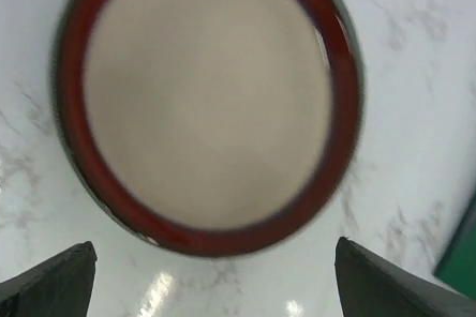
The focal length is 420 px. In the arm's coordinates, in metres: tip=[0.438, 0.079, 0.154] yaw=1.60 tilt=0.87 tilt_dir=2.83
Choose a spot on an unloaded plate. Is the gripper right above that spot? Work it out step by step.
Unloaded plate: at (206, 90)
Going straight down, the gripper lands at: (153, 219)
Offset right in the image ~ 0.036 m
Offset up in the image ~ 0.076 m
Image right, in the arm's axes = (cos(yaw), sin(yaw)) = (cos(1.60), sin(1.60)) = (-0.029, 1.000)
Image up, in the arm's axes = (-sin(yaw), cos(yaw)) = (-1.000, -0.029)
Move = offset right * image right + offset up * image up = 0.036 * (-0.029, 1.000) + 0.076 * (-1.000, -0.029) = (-0.077, 0.034) m
Goal = tip + move = (0.438, 0.079) + (-0.077, 0.034) = (0.361, 0.113) m
Length of the move = sqrt((-0.077)**2 + 0.034**2) = 0.084 m
Lined up (within 0.02 m)? 0.084 >= 0.02, so no
